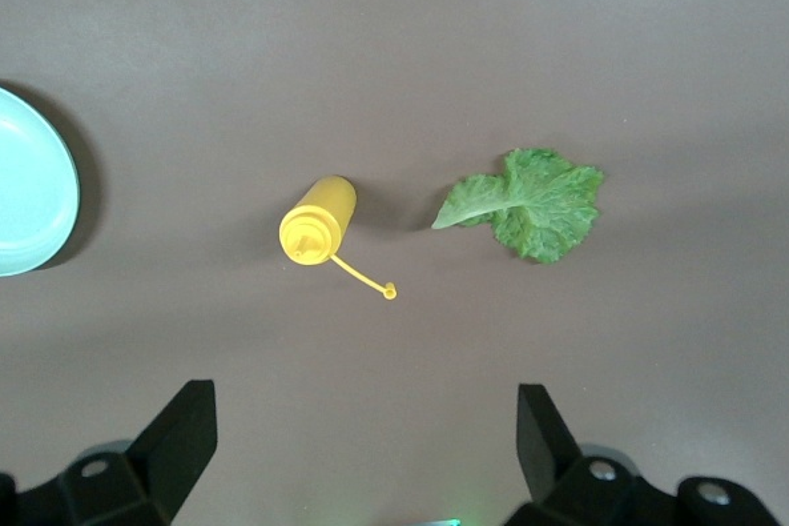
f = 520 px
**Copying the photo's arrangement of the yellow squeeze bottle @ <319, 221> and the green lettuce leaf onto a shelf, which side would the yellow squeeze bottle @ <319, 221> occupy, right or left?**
Left.

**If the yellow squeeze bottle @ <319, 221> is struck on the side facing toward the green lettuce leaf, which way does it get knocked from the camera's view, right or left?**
Left.

